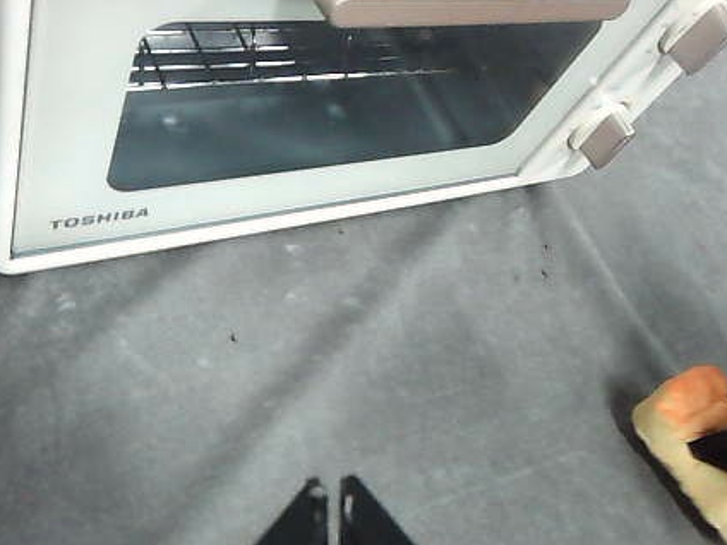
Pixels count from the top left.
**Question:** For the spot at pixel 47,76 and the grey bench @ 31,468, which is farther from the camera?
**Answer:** the grey bench @ 31,468

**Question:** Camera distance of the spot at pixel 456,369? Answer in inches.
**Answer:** about 17 inches

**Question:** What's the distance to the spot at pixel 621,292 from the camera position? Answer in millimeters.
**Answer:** about 515 millimeters

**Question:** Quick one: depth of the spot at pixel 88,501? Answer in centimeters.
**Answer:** about 31 centimeters

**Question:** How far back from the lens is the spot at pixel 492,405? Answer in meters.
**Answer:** about 0.42 meters

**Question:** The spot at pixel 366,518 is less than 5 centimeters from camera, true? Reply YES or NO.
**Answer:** NO

